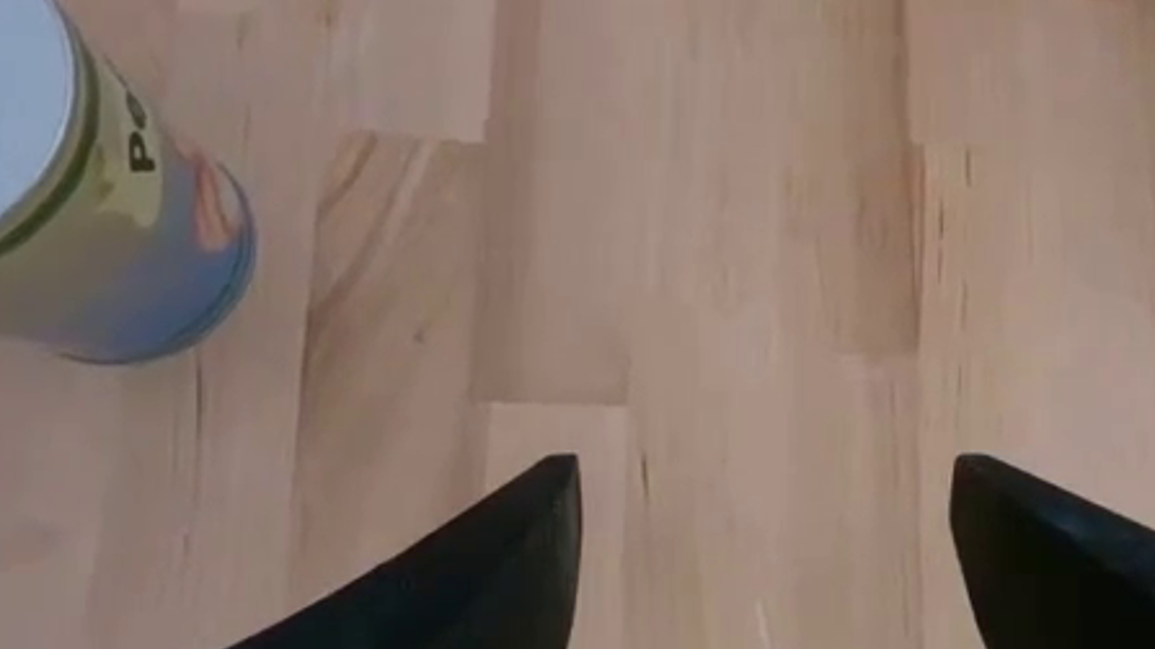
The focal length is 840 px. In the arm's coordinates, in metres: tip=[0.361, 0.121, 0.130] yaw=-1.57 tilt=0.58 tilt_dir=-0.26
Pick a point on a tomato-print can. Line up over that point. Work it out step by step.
Tomato-print can: pixel (65, 228)
Going straight down, the gripper lands at: (656, 502)
Offset right in the image ≈ -0.122 m
Offset up in the image ≈ 0.047 m
Image right, in the arm's axes = (cos(yaw), sin(yaw)) = (cos(-1.57), sin(-1.57)) = (0.001, -1.000)
Image up, in the arm's axes = (-sin(yaw), cos(yaw)) = (1.000, 0.001)
Move = offset right * image right + offset up * image up = -0.122 * (0.001, -1.000) + 0.047 * (1.000, 0.001) = (0.047, 0.122) m
New position = tip + move = (0.361, 0.121) + (0.047, 0.122) = (0.408, 0.243) m
Distance to move = sqrt(0.047^2 + 0.122^2) = 0.131 m
Already lined up (within 0.02 m)? 0.131 >= 0.02, so no
